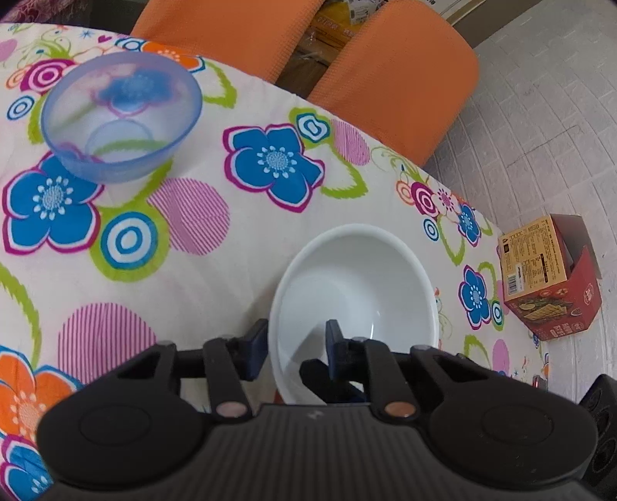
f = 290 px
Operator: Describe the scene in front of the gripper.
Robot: A black gripper reaches over a table with a bright flower-patterned cover, close to a white bowl. A see-through bluish bowl is at the upper left and a red and yellow box is at the right edge of the table. Orange chairs and a pale tiled floor are visible beyond the table.
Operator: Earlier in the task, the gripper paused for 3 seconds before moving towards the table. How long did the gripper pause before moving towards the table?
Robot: The gripper paused for 3 seconds.
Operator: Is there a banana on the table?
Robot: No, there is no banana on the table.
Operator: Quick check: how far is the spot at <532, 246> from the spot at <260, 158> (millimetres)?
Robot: approximately 404 mm
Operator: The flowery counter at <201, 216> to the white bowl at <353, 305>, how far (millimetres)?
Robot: approximately 113 mm
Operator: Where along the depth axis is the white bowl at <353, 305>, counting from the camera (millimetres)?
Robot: approximately 187 mm
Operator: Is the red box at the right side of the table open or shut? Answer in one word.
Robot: Open
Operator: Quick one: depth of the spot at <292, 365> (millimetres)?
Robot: approximately 156 mm
